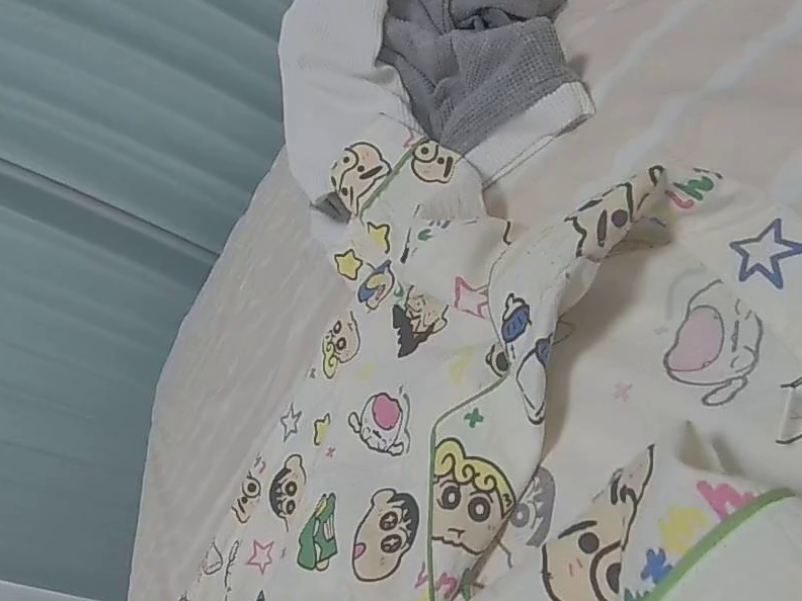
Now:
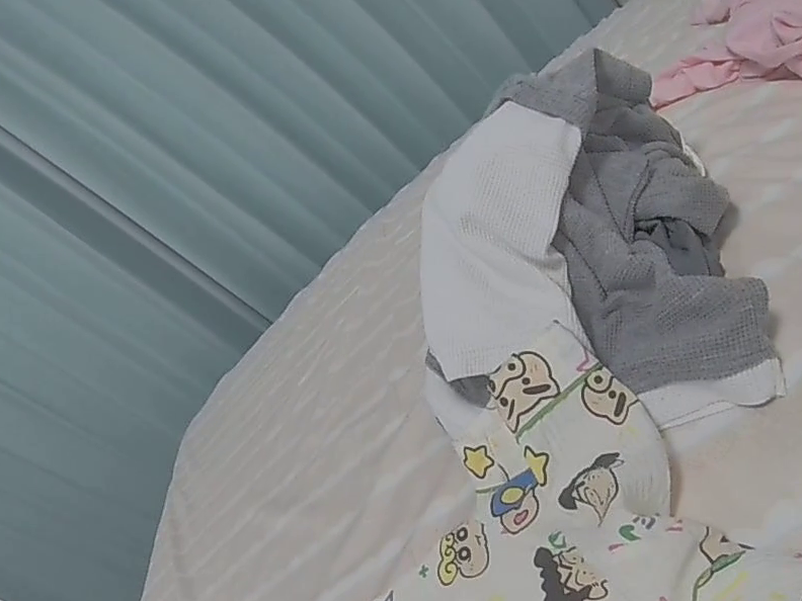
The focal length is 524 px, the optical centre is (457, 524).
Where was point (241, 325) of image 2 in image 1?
[193, 264]
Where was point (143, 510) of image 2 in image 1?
[139, 469]
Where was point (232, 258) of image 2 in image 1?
[172, 203]
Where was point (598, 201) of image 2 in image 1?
[421, 15]
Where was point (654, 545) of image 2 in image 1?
[449, 238]
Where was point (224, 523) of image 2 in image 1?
[187, 432]
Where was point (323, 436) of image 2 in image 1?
[255, 321]
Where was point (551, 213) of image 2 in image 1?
[373, 33]
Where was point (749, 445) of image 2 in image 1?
[560, 159]
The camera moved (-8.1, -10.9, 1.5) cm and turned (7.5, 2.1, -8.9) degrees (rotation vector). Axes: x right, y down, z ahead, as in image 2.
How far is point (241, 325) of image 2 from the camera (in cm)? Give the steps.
Match in image 1: (193, 264)
Lens distortion: too large to triangulate
Estimated depth ≈ 135.9 cm
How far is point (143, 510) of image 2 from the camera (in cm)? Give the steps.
Match in image 1: (139, 469)
Lens distortion: too large to triangulate
Estimated depth ≈ 171.4 cm
